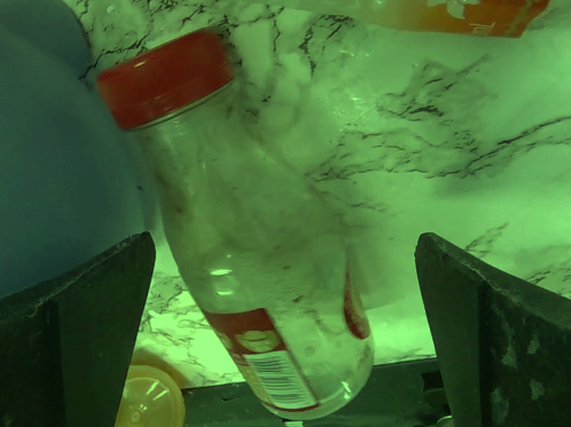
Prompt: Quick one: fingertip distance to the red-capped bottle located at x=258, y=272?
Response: 1.2 cm.

